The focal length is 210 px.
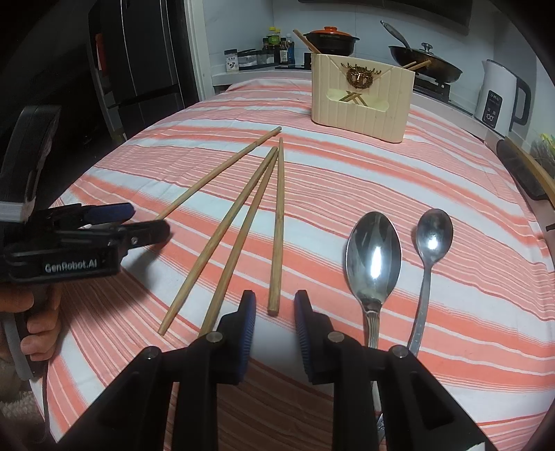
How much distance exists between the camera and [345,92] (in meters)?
0.248

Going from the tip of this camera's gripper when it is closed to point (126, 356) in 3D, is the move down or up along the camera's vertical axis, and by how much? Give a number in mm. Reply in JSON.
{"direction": "down", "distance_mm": 41}

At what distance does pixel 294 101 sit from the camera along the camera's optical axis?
0.409m

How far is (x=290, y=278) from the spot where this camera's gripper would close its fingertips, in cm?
1.7

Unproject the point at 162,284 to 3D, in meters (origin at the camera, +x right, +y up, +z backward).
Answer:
(-0.081, -0.033, -0.136)

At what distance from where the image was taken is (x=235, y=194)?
0.195m

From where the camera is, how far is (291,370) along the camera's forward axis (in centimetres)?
9.9

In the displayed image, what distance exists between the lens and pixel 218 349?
72mm

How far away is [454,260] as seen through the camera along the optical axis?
0.431ft

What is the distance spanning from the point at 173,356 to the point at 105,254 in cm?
6.7

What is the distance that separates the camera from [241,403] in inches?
3.43

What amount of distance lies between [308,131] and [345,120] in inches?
2.55

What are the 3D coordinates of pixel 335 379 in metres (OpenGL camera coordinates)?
(0.022, -0.050, -0.063)

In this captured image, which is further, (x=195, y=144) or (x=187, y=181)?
(x=195, y=144)

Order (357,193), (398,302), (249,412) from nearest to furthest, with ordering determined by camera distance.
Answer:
(249,412) < (398,302) < (357,193)

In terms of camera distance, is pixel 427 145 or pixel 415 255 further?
pixel 427 145

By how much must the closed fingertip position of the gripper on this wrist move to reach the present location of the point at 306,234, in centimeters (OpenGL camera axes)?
(2.3, 4.0, -2.9)

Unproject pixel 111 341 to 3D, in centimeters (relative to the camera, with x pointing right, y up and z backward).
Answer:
(-11.6, -7.2, -10.5)

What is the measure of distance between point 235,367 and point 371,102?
1.112 feet

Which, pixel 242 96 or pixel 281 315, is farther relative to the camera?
pixel 242 96

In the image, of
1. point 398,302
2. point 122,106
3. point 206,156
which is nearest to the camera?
point 398,302

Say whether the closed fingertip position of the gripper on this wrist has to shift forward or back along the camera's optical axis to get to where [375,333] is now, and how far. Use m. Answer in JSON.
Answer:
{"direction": "back", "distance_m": 0.024}

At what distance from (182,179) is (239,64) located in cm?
82.9

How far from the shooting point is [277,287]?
13.1 centimetres

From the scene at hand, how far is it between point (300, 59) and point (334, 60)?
40.75 inches

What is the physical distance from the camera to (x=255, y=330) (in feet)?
0.375

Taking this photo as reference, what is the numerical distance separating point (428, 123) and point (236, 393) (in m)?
0.600
